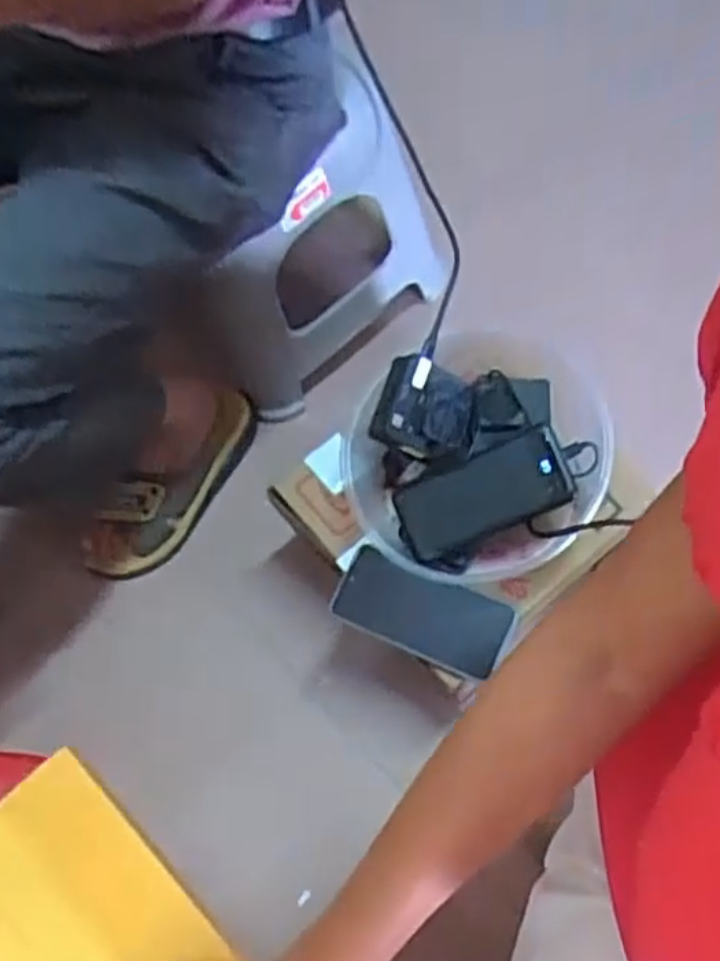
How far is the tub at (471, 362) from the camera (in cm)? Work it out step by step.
Endpoints: (344, 457), (615, 457)
Actual size ≈ 24.8 cm
Size in pixels = 615 - 344 = 271 px
Focal length ≈ 870 px
Depth = focal length × actual size / size in pixels = 870 × 24.8 / 271 = 79.6 cm
